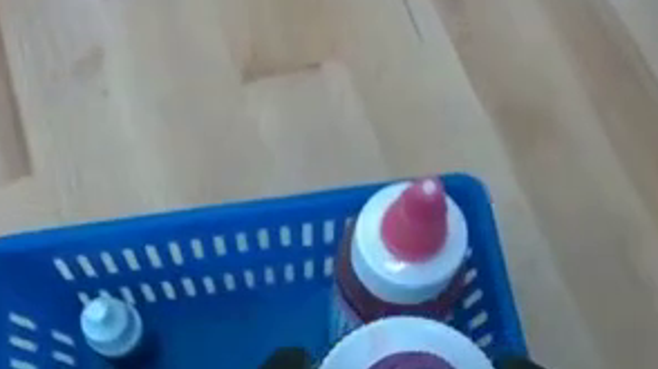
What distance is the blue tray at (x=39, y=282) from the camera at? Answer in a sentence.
The blue tray at (x=39, y=282) lies at roughly 8.8in from the camera.
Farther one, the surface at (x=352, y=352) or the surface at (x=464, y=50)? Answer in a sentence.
Depth comparison of the surface at (x=352, y=352) and the surface at (x=464, y=50): the farther is the surface at (x=464, y=50).
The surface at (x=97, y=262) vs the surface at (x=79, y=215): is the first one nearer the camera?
Yep
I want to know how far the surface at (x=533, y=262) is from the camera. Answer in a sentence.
The surface at (x=533, y=262) appears at a camera distance of 10.8in.
